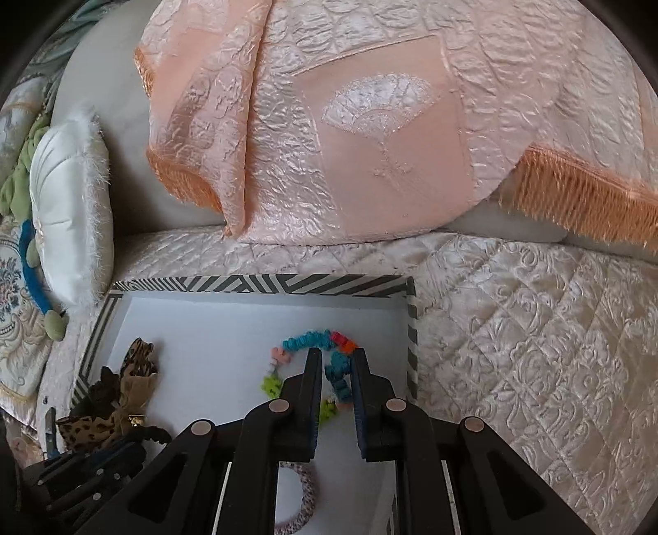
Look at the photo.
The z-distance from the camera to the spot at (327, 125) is 14.1 cm.
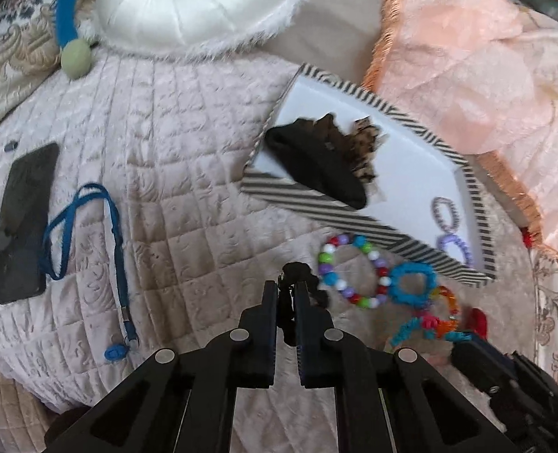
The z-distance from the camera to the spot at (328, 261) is 18.9 cm.
